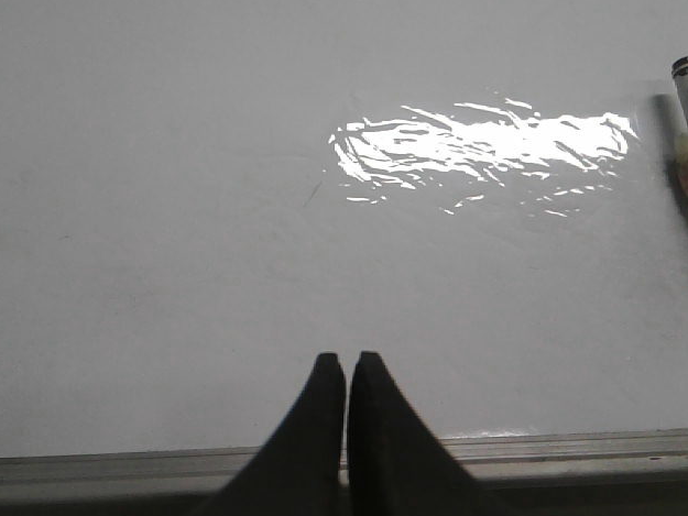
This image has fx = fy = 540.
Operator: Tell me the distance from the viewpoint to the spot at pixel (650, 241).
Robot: ~29.3 centimeters
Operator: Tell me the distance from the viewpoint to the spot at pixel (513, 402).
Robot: ~27.1 centimeters
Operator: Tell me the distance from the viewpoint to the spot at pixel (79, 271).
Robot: ~28.1 centimeters
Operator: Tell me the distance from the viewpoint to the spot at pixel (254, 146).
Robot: ~30.0 centimeters
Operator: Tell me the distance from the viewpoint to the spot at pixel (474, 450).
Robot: ~26.5 centimeters
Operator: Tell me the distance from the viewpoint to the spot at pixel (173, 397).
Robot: ~26.8 centimeters
